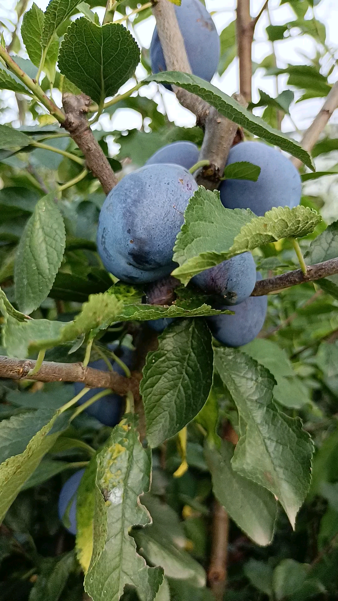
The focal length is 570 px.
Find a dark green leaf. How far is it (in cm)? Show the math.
Pixel: (176, 379)
Endpoints: (157, 445), (194, 319)
Span in the image = sqrt((194 - 157)^2 + (445 - 319)^2) = 131 px
Actual span ≈ 5.0 cm
Distance from the camera = focal length * actual span / span in the image = 570 * 5.0 / 131 = 21.8 cm
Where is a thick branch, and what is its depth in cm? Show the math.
Pixel: (86, 139)
Endpoints: (66, 93), (109, 190)
Span in the image = sqrt((109 - 66)^2 + (190 - 93)^2) = 106 px
Actual span ≈ 3.7 cm
Distance from the camera = focal length * actual span / span in the image = 570 * 3.7 / 106 = 19.9 cm
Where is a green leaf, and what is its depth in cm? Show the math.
Pixel: (266, 433)
Endpoints: (230, 348), (293, 526)
Span in the image = sqrt((293 - 230)^2 + (526 - 348)^2) = 189 px
Actual span ≈ 7.1 cm
Distance from the camera = focal length * actual span / span in the image = 570 * 7.1 / 189 = 21.4 cm
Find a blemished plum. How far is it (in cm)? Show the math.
Pixel: (144, 222)
Endpoints: (119, 279), (168, 165)
Span in the image = sqrt((168 - 119)^2 + (279 - 165)^2) = 124 px
Actual span ≈ 4.3 cm
Distance from the camera = focal length * actual span / span in the image = 570 * 4.3 / 124 = 19.8 cm
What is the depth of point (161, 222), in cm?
19.3
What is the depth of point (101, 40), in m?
0.182
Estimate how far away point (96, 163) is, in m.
0.205
